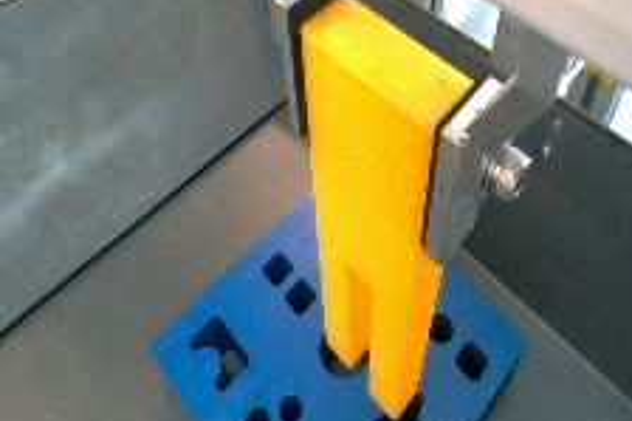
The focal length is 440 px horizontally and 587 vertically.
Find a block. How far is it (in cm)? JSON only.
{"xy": [376, 97], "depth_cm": 11.7}
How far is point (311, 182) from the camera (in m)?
0.51
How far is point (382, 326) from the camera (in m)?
0.19
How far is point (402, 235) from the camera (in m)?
0.14
